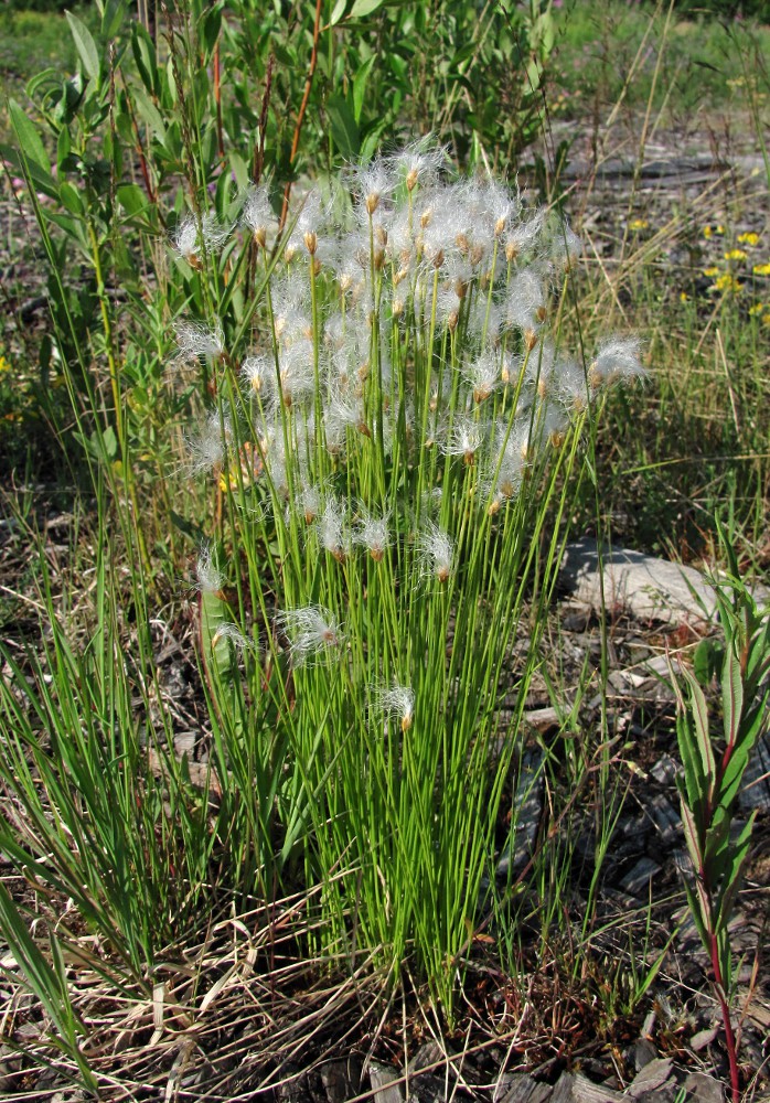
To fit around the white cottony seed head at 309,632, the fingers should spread 0.022 meters.
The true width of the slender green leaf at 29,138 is 0.008 meters.
